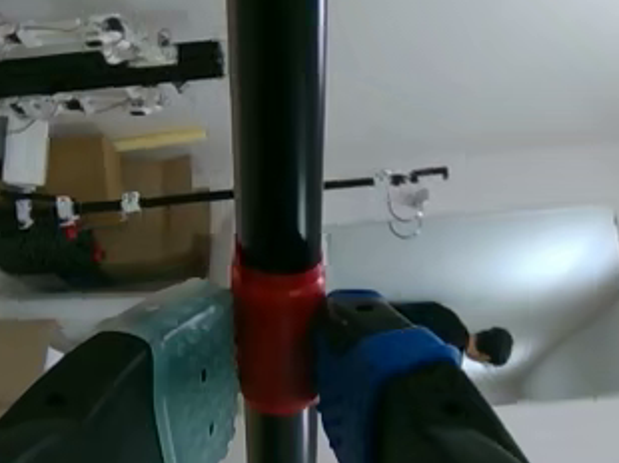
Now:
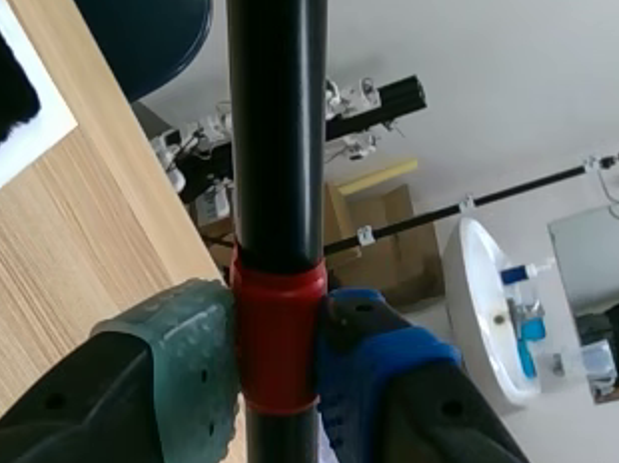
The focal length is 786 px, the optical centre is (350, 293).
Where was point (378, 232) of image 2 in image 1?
[148, 201]
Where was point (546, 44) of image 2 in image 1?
[358, 44]
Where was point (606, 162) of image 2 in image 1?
[396, 179]
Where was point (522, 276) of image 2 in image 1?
hidden
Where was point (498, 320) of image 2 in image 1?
hidden
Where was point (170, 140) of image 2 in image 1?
out of view
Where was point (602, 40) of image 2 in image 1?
[413, 55]
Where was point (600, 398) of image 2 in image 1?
hidden
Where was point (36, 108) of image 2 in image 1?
out of view
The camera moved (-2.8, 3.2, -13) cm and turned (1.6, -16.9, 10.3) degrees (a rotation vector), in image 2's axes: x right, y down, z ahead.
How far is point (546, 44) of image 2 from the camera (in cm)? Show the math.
In image 1: (358, 44)
Lens distortion: small
Corrected for the turn = (358, 44) rotated by (-1.6, 16.9, -10.3) degrees = (550, 40)
Shift in x = 550 - 546 = 4 px, too small to triangulate
Depth by eye ≈ 203.4 cm
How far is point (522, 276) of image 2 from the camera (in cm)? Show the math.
In image 1: hidden, so can't triangulate
Depth by eye ≈ 253.6 cm
